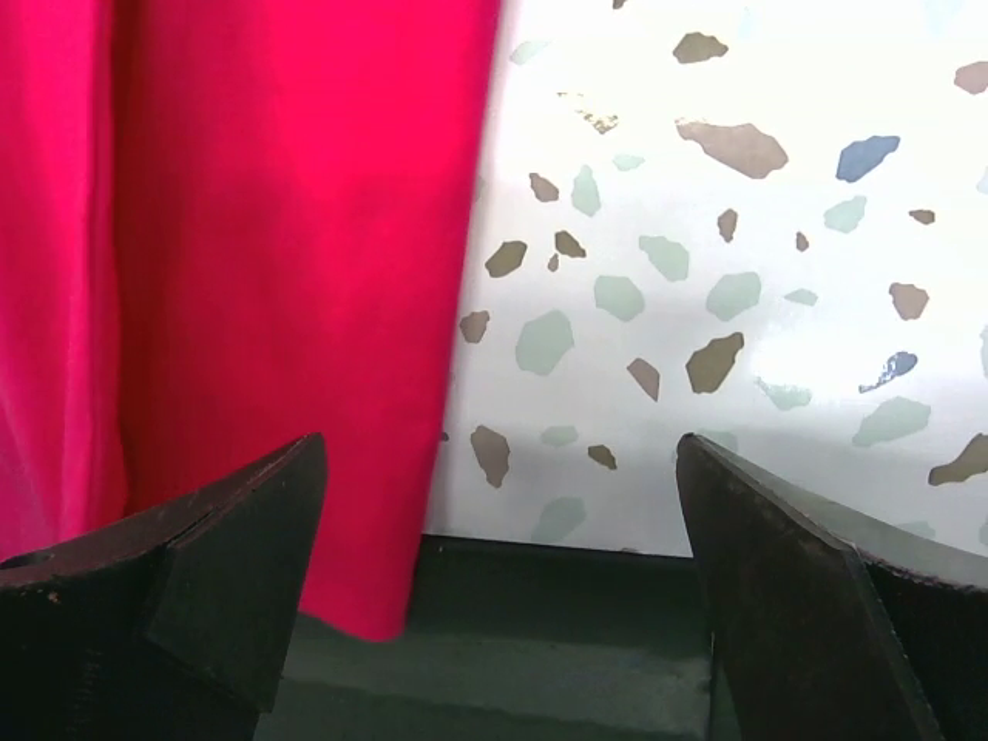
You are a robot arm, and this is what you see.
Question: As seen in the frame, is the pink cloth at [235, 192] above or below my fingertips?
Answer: above

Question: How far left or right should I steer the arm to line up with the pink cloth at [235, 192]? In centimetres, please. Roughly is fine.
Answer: 8 cm left

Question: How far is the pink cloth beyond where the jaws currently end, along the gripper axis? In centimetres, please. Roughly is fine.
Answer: approximately 9 cm

